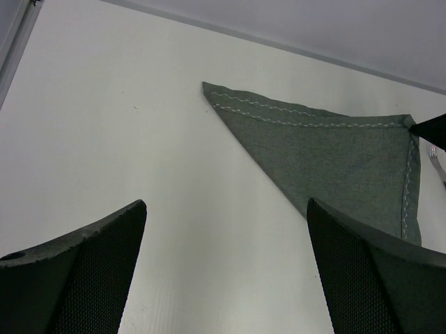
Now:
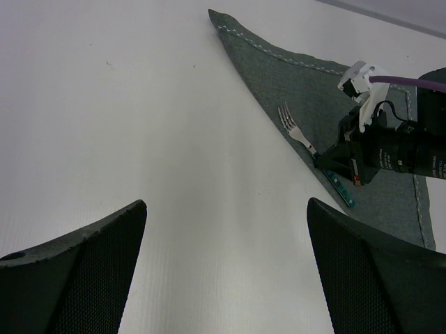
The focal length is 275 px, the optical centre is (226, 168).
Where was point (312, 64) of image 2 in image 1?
[305, 112]
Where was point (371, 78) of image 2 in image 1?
moved
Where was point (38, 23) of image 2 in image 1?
[82, 76]
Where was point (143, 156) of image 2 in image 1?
[159, 186]
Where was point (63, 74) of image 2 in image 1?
[97, 116]
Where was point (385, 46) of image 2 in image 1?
[374, 96]
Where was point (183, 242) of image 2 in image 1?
[189, 263]
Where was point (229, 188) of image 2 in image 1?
[232, 217]
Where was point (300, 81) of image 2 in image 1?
[297, 125]
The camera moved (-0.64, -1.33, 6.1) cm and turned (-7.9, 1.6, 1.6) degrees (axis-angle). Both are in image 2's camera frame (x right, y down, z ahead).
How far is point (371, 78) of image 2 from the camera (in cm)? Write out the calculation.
In image 1: it moved, so can't triangulate
Depth ≈ 31.5 cm
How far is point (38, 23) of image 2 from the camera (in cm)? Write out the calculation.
In image 1: (82, 76)
Lens distortion: small
Without the rotation = (82, 76) rotated by (7.9, -1.6, -1.6) degrees = (60, 34)
Disparity in x = 60 − 38 = 22 px
Pixels from centre = 60 − 226 = -166 px
Depth = (focal length × move right − pixels from centre × move ahead) ÷ disparity = (275 × (-0.64) − (-166) × 6.1) ÷ 22 = (-176 − (-1012.6)) ÷ 22 = 836.6 ÷ 22 = 38.0 cm
